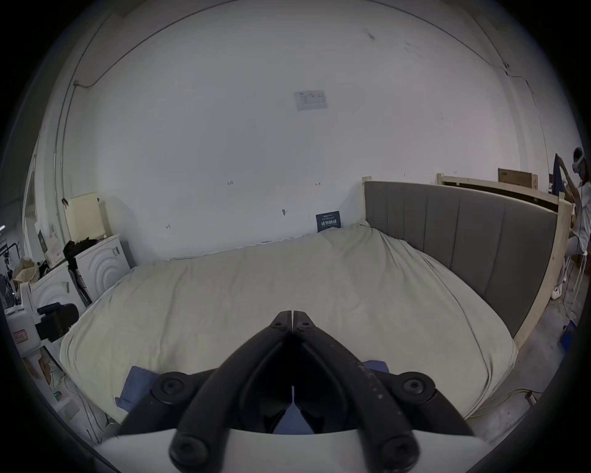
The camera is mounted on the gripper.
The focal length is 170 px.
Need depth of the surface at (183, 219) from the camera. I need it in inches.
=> 46.6
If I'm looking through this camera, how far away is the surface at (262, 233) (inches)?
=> 49.5
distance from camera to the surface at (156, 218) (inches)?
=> 45.8
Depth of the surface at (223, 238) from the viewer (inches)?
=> 49.1
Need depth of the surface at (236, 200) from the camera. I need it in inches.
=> 46.3
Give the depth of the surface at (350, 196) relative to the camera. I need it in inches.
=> 47.9
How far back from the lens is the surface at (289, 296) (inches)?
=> 22.5
